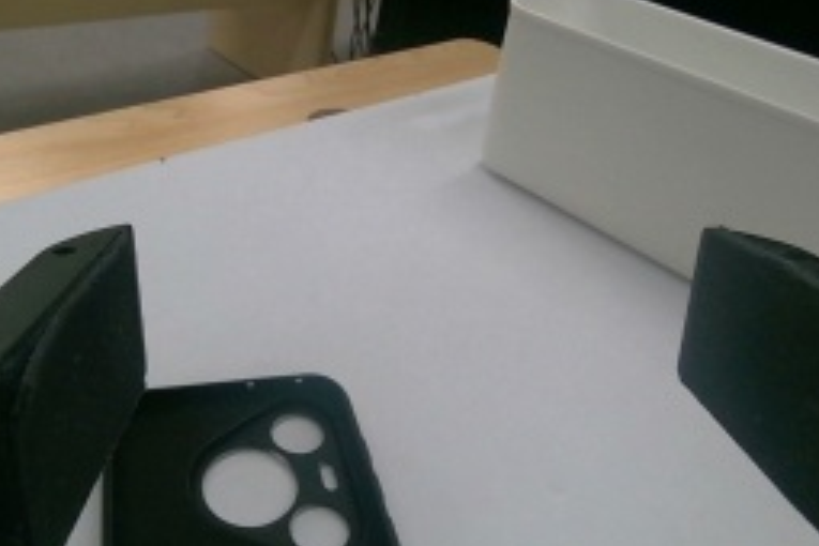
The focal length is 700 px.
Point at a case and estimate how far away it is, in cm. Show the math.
Location: (252, 531)
Opposite edges: (107, 509), (383, 509)
Span in pixels = 383 - 107 = 276 px
Physical span ≈ 8.0 cm
Depth = focal length · physical span / span in pixels = 700 · 8.0 / 276 = 20.3 cm
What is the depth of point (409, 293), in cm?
30.2
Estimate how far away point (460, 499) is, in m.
0.22
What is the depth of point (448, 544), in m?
0.21
